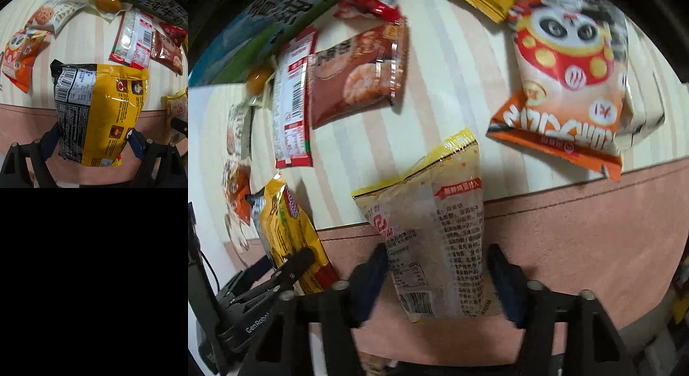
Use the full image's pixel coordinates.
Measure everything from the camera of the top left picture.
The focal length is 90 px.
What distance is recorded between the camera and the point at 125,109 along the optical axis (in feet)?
0.266

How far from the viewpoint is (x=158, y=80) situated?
0.446ft

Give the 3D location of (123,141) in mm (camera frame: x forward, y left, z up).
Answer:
(84, -32, -51)

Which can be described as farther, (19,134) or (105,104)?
(19,134)

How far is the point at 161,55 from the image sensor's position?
0.128m

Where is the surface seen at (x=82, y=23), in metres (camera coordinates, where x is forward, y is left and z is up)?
(0.125, 0.020, 0.128)

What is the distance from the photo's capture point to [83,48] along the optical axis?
0.429 feet

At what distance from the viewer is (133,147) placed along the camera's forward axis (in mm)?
74

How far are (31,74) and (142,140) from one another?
195 millimetres

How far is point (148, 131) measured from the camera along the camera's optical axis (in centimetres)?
14.6

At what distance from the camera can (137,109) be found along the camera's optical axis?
0.265ft

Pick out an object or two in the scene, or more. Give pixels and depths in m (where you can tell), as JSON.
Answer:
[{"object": "orange panda bag", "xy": [19, 58], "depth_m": 0.108}, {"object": "cookie packet", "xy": [51, 18]}, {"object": "blue-green milk carton", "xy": [164, 14]}, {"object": "brown packet", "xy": [167, 53]}]

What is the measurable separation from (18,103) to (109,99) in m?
0.185

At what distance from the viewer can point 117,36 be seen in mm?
128

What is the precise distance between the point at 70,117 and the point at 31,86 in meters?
0.112

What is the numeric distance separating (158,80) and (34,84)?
229mm

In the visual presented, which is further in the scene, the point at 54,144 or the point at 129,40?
the point at 129,40
